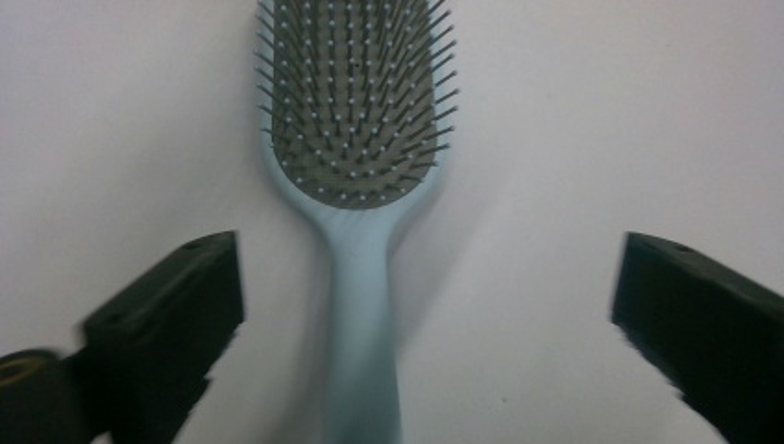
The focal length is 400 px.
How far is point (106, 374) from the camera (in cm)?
5.8
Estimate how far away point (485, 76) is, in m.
0.183
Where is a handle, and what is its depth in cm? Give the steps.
Position in the image: (363, 402)
Edges: (330, 340), (392, 340)
Size in the image = 392 - 330 = 62 px
Real size ≈ 2.2 cm
Distance from the camera = focal length × real size / size in the image = 400 × 2.2 / 62 = 14.2 cm
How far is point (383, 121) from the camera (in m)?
0.144
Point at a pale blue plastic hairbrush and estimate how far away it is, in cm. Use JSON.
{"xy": [355, 56], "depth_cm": 14.3}
